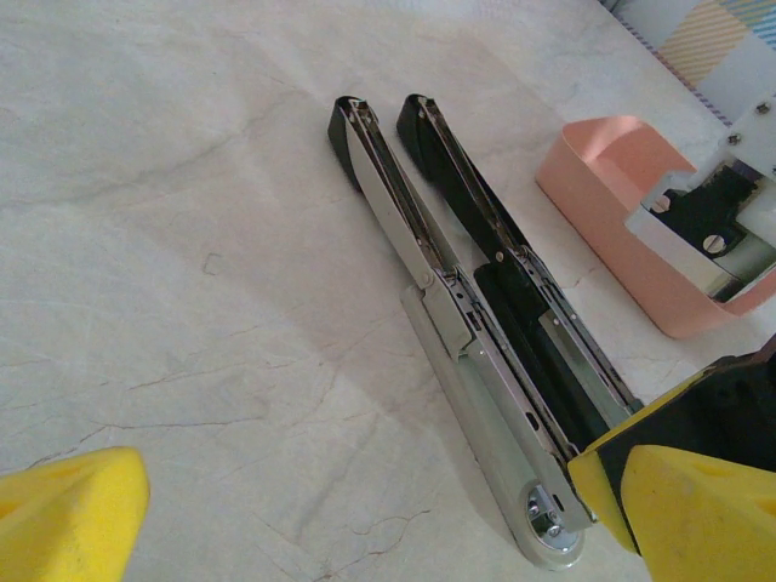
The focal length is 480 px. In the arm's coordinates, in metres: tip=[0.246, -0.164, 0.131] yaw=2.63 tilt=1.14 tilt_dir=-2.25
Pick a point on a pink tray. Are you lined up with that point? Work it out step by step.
Pink tray: pixel (604, 163)
Where the gripper would land if lowered vertically: (277, 561)
Gap right in the image ~ 0.252 m
Gap up in the image ~ 0.328 m
Image right, in the arm's axes = (cos(yaw), sin(yaw)) = (cos(2.63), sin(2.63)) = (-0.872, 0.490)
Image up, in the arm's axes = (-sin(yaw), cos(yaw)) = (-0.490, -0.872)
Move = gap right * image right + gap up * image up = 0.252 * (-0.872, 0.490) + 0.328 * (-0.490, -0.872) = (-0.380, -0.163) m
Goal = tip + move = (0.246, -0.164) + (-0.380, -0.163) = (-0.134, -0.327) m
Length of the move = sqrt((-0.380)**2 + (-0.163)**2) = 0.413 m
Lined up (within 0.02 m)? 0.413 >= 0.02, so no
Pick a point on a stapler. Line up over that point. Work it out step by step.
Stapler: pixel (559, 433)
Where the gripper would land if lowered vertically: (277, 561)
Gap right in the image ~ 0.116 m
Gap up in the image ~ 0.053 m
Image right, in the arm's axes = (cos(yaw), sin(yaw)) = (cos(2.63), sin(2.63)) = (-0.872, 0.490)
Image up, in the arm's axes = (-sin(yaw), cos(yaw)) = (-0.490, -0.872)
Move = gap right * image right + gap up * image up = 0.116 * (-0.872, 0.490) + 0.053 * (-0.490, -0.872) = (-0.127, 0.011) m
Goal = tip + move = (0.246, -0.164) + (-0.127, 0.011) = (0.119, -0.153) m
Length of the move = sqrt((-0.127)**2 + 0.011**2) = 0.127 m
Lined up to begin with (within 0.02 m)? 0.127 >= 0.02, so no
